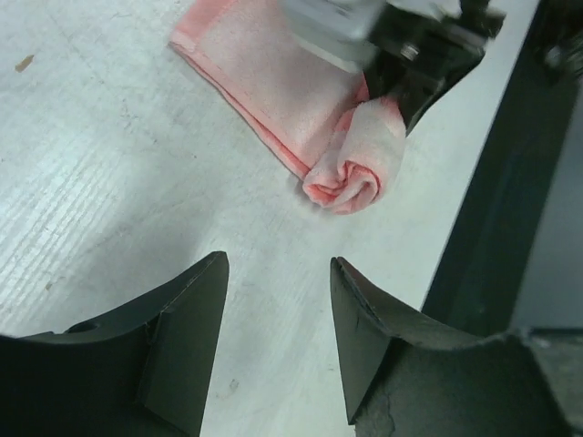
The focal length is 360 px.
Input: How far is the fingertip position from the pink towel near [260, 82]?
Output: 7 in
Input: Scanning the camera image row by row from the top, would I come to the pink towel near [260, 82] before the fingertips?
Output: yes
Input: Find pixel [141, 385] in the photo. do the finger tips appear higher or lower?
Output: higher
